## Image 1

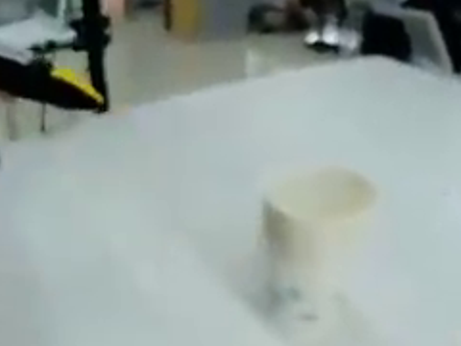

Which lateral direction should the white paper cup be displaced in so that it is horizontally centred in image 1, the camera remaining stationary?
left
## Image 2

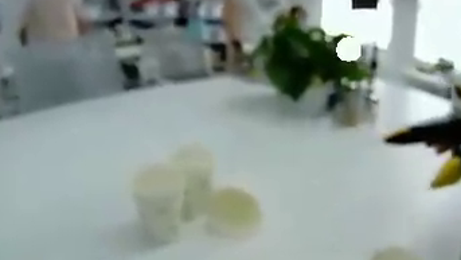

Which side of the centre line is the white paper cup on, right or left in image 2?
left
